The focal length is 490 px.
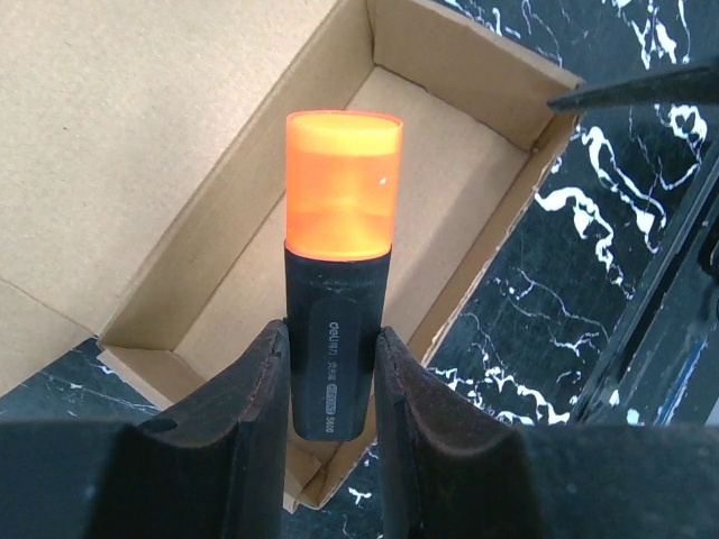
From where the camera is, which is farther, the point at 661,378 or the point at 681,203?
the point at 661,378

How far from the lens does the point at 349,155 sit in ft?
0.353

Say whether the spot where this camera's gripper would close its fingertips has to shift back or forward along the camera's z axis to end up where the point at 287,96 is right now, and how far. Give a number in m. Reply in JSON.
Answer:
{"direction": "forward", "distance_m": 0.044}

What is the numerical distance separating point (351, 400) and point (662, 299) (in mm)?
334

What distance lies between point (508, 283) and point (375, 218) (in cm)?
20.7

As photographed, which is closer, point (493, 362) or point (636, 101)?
point (636, 101)

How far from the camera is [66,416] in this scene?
0.681 feet

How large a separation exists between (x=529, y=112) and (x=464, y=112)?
0.135ft

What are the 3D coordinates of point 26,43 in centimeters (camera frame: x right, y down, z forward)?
(-12.8, -8.7, 18.1)

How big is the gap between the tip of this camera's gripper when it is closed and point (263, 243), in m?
0.099

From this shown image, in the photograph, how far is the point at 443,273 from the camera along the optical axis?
0.260 m

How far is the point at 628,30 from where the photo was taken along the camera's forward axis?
312 mm

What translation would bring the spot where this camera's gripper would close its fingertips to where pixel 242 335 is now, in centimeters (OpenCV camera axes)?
(-4.9, 1.3, 8.7)

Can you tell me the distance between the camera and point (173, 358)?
0.219 m

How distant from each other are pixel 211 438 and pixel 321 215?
0.065m

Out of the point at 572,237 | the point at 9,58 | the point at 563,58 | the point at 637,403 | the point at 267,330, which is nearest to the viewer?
the point at 267,330

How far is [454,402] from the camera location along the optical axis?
0.283 feet

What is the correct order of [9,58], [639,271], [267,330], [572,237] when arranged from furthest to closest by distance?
[639,271] > [572,237] > [9,58] > [267,330]

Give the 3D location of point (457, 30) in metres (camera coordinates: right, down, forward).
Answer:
(0.038, -0.092, 0.188)

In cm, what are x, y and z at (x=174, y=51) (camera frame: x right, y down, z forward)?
(-7.6, -9.0, 19.7)

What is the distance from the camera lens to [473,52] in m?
0.195

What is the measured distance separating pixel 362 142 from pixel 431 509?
0.245ft

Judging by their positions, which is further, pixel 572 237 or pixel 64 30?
pixel 572 237

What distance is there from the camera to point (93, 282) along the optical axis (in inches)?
8.02

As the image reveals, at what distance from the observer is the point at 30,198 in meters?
0.189

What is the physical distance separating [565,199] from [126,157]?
255mm

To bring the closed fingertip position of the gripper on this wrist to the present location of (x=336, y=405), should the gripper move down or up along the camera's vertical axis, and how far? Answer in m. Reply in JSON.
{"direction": "down", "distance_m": 0.019}
